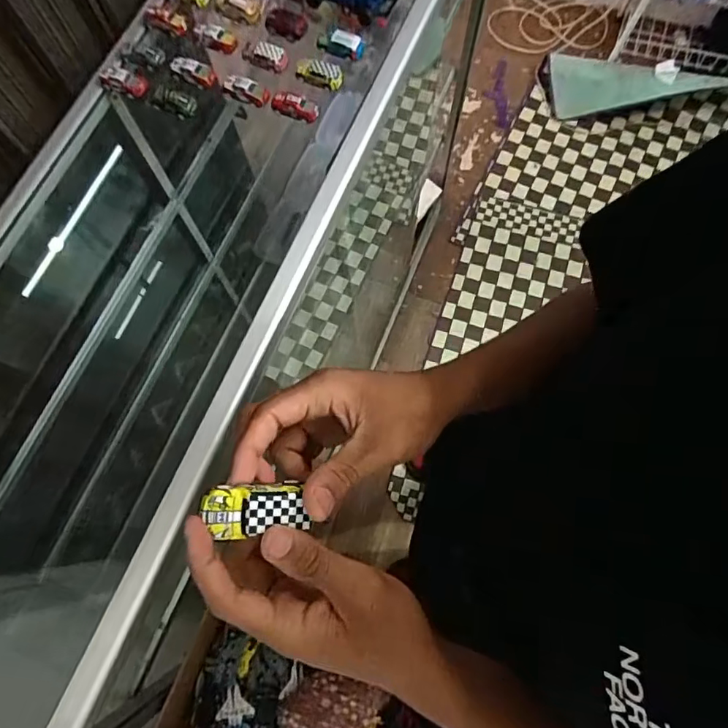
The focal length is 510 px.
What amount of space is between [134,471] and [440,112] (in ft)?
5.591

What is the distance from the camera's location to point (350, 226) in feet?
6.116

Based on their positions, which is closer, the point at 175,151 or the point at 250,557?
the point at 250,557

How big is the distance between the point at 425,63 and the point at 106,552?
2.126m

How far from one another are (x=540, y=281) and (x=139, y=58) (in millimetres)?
1454

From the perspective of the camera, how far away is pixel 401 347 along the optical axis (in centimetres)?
172.2

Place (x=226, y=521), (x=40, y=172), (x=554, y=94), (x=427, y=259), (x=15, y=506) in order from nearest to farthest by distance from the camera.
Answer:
(x=226, y=521)
(x=40, y=172)
(x=15, y=506)
(x=427, y=259)
(x=554, y=94)

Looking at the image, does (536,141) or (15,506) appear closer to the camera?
(15,506)

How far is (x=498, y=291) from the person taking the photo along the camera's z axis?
69.72 inches

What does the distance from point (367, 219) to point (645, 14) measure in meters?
1.279

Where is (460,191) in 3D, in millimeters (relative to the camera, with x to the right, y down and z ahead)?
(370, -657, 1951)

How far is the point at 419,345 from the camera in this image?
1.738m

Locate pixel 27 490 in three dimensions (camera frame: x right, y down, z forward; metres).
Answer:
(-0.859, 0.322, 1.305)

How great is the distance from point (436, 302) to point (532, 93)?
108.4cm

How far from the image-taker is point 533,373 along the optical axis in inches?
17.69

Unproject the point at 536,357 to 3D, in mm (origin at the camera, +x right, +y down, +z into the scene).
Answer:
(152, -6, 451)

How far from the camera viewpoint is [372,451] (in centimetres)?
30.8

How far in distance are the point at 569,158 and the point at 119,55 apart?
67.86 inches

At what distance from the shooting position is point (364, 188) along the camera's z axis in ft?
6.335

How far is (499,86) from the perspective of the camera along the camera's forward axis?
7.011ft

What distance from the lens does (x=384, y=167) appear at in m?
1.968

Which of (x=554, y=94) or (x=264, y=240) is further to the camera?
(x=554, y=94)

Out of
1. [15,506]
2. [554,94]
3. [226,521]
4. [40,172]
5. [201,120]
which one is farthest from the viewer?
[554,94]
